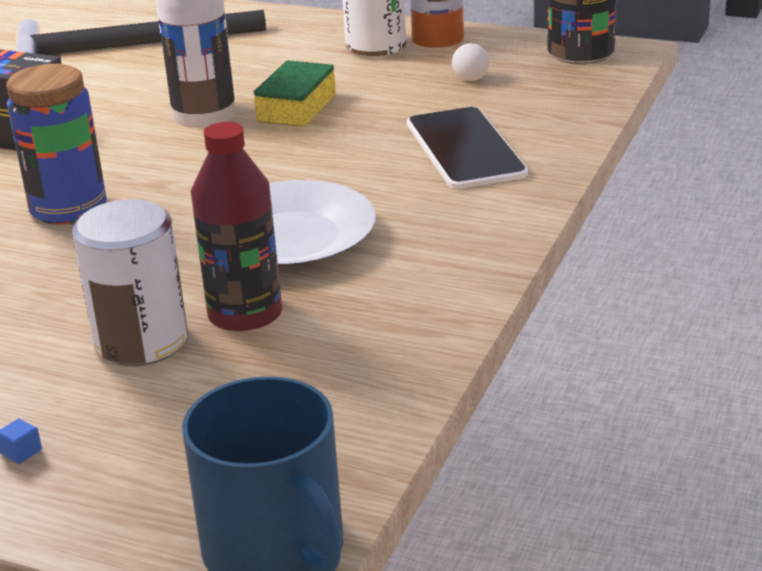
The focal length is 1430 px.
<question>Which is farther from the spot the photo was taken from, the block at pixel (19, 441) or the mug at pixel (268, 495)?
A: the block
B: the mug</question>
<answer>A</answer>
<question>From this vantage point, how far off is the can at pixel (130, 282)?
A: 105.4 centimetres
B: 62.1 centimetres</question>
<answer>A</answer>
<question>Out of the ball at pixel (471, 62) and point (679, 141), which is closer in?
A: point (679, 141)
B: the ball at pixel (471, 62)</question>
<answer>B</answer>
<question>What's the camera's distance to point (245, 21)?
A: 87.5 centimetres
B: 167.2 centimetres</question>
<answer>B</answer>
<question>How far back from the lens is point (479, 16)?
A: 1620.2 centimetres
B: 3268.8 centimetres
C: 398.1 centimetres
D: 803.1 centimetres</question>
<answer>C</answer>
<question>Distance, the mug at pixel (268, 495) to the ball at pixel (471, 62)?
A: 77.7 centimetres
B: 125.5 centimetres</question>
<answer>A</answer>
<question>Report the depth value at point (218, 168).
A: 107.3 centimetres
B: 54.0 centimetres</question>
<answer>A</answer>
